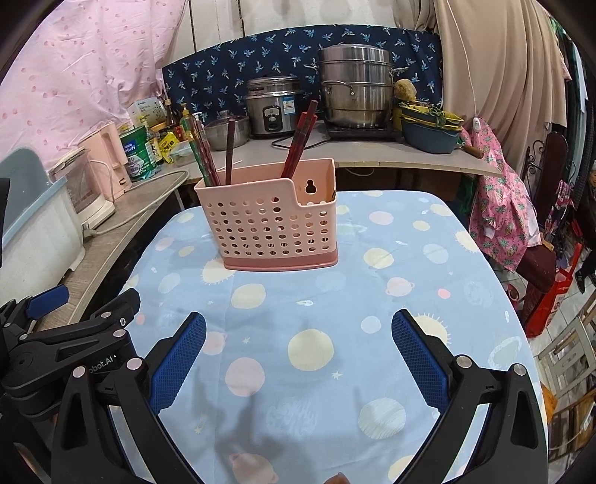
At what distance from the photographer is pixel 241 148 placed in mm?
801

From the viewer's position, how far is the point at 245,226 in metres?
0.31

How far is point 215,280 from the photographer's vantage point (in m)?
0.35

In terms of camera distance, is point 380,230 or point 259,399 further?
point 380,230

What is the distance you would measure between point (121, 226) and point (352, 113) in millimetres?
780

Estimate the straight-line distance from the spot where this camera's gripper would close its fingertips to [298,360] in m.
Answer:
0.14

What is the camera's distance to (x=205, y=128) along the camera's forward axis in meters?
0.77

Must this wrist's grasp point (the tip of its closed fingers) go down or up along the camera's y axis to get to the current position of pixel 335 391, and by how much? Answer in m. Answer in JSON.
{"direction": "down", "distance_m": 0.112}

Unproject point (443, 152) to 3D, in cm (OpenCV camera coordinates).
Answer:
(50.6, -34.3, 64.1)

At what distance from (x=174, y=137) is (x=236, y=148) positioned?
34.0cm

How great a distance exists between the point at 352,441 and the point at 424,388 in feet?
0.53

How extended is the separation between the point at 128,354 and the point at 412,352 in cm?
13.3

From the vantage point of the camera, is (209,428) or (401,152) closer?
(209,428)

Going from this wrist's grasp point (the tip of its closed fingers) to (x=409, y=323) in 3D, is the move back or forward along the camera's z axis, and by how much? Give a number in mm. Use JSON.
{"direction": "back", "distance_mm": 38}

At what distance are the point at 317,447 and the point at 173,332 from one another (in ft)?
0.79

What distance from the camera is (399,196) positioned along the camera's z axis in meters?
0.49

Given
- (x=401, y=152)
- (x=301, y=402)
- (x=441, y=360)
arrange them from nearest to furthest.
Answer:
(x=441, y=360)
(x=301, y=402)
(x=401, y=152)

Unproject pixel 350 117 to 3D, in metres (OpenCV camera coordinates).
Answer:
(0.179, -0.470, 0.704)

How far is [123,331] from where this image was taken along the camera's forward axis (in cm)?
8.4

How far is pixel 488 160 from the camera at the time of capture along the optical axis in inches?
25.33

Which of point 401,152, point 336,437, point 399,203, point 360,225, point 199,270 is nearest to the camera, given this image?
point 336,437

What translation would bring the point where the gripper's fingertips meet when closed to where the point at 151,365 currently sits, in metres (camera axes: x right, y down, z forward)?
(-0.056, 0.006, -0.065)

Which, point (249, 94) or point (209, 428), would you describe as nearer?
point (209, 428)

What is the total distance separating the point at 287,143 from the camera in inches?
30.04

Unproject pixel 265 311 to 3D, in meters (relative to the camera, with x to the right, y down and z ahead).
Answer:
(-0.044, 0.081, 0.295)

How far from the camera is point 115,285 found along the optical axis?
38.5cm

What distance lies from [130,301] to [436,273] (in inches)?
14.54
